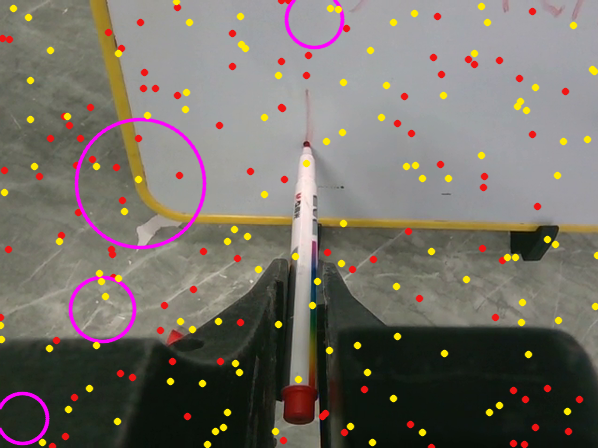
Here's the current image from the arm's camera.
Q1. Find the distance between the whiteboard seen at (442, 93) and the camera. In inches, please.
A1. About 7.5 inches.

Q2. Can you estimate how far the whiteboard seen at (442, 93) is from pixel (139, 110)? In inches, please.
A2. It's about 5.6 inches.

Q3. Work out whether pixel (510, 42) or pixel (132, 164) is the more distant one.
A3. Pixel (132, 164) lies farther out.

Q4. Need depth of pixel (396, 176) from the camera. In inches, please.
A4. The camera is 8.9 inches from pixel (396, 176).

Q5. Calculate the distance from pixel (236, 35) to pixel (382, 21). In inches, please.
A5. Straight line: 2.4 inches.

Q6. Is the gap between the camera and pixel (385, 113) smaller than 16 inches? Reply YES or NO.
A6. YES.

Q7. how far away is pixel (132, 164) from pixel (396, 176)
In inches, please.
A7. Approximately 5.5 inches.

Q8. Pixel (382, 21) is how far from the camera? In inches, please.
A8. Around 6.6 inches.

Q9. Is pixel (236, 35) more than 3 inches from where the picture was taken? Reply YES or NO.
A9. YES.

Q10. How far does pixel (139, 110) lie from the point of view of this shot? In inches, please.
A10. Maybe 7.5 inches.

